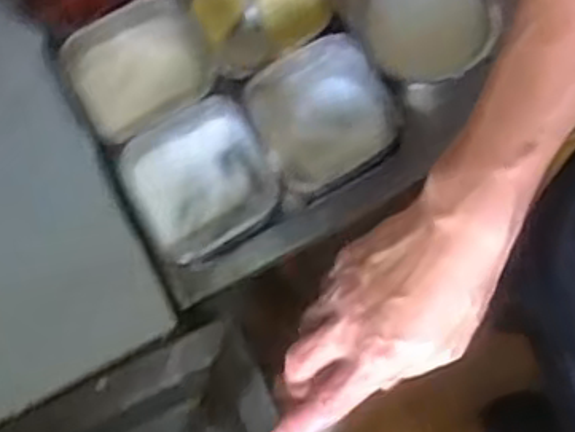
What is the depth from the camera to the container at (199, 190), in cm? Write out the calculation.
Edges: (171, 112), (235, 241)
Physical size across the line of sight: about 11.7 cm
Apparent size = sqrt((235 - 171)^2 + (241 - 112)^2) = 144 px
Focal length: about 920 px
Distance = focal length * physical size / apparent size = 920 * 11.7 / 144 = 74.8 cm
